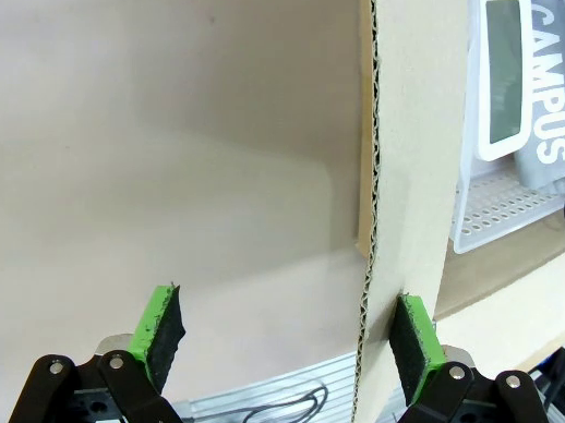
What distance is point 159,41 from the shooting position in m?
0.21

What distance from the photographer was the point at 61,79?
0.654 feet

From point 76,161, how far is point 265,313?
7.96 inches

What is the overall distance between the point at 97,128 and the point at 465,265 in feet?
0.94

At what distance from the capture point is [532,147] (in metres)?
0.29

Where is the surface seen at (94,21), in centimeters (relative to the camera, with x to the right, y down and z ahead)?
(-10.8, -11.0, 19.2)

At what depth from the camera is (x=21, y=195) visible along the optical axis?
219mm

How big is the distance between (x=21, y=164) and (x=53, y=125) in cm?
3.4

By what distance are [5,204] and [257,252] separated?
0.19 m

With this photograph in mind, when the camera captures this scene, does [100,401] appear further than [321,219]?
No

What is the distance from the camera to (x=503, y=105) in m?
0.26

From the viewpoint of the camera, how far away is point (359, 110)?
0.28 meters

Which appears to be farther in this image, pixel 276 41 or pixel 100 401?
pixel 276 41

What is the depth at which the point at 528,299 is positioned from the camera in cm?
28.8

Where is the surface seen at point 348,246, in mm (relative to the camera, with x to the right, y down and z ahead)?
(57, 31, 338)

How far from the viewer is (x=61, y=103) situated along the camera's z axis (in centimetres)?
20.6

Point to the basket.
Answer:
(506, 210)

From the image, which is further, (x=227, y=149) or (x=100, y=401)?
(x=227, y=149)
